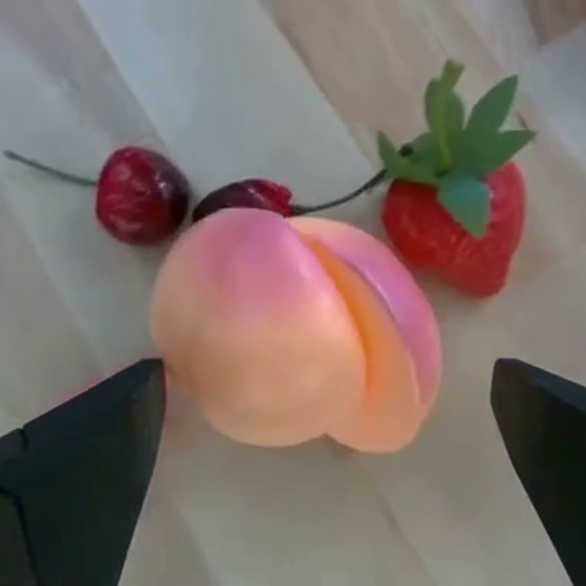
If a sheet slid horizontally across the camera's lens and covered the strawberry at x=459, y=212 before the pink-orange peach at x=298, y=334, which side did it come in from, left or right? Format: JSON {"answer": "right"}
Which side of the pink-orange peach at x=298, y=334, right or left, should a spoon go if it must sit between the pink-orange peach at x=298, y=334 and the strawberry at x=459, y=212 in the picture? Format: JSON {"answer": "right"}
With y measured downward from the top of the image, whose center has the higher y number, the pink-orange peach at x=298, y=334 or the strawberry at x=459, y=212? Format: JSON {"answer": "the pink-orange peach"}
